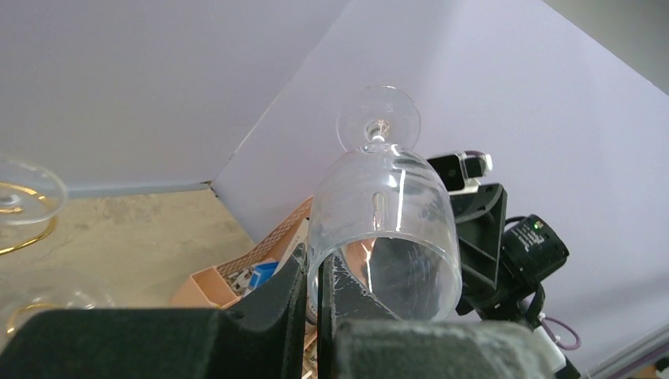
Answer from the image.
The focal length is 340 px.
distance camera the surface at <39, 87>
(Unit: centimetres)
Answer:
50
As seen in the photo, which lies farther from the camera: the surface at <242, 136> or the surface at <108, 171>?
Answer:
surface at <242, 136>
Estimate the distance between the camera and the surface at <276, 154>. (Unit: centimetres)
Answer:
101
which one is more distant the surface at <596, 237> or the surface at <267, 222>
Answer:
surface at <267, 222>
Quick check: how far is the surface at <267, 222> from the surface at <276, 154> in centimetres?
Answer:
21
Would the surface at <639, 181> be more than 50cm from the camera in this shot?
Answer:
yep
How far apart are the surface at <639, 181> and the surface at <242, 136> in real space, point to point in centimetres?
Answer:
98
